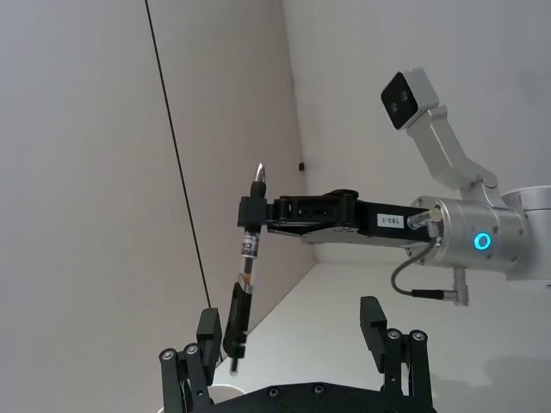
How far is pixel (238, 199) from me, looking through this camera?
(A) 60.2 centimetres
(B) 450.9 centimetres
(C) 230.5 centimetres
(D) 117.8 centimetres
A

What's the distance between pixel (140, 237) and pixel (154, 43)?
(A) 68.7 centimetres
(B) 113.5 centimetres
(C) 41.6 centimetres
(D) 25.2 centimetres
D

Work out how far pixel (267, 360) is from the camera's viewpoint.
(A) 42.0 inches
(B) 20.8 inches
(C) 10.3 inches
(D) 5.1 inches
B

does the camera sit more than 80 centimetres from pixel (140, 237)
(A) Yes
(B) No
B

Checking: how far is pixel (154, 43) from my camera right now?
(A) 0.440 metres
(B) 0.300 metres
A

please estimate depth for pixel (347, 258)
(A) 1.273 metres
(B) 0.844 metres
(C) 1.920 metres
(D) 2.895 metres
B

